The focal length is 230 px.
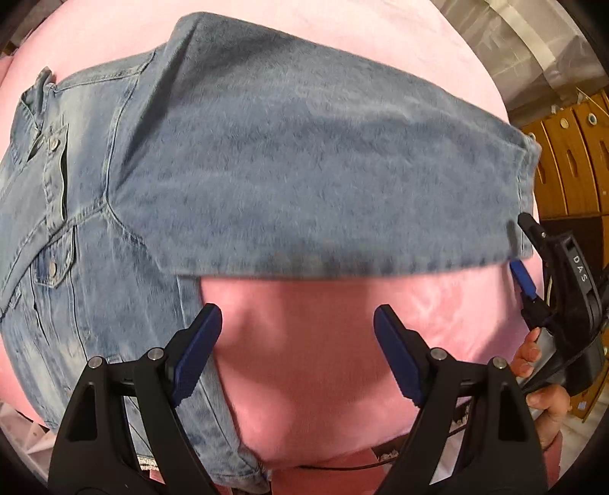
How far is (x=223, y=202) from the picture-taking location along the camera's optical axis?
162 millimetres

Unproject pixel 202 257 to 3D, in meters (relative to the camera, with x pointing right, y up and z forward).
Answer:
(-0.072, -0.007, 0.161)

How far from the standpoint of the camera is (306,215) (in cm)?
16.8

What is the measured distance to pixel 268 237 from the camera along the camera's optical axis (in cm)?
16.4

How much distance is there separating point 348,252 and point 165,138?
179 mm

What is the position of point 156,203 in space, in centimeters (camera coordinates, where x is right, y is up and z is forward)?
(-11.6, 3.5, 15.9)

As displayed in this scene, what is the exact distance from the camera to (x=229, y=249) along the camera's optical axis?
16.1cm

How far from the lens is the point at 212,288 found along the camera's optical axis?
0.169 m

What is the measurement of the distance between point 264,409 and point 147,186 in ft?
0.707

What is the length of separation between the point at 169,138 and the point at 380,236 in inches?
7.60

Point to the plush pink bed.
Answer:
[343,343]

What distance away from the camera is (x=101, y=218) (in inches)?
6.15

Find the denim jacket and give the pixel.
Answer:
[114, 236]

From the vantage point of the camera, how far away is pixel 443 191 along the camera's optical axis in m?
0.182

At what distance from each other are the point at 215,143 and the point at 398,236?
0.162m

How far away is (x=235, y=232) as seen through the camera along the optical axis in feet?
0.533
